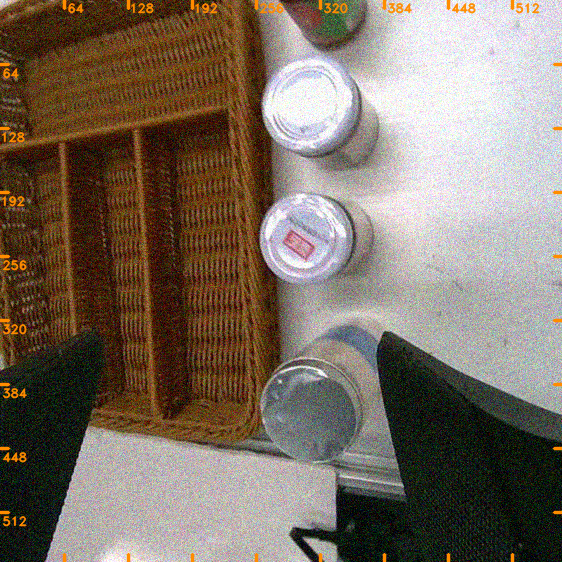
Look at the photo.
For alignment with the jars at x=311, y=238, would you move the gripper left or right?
right

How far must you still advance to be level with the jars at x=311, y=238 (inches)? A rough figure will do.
5

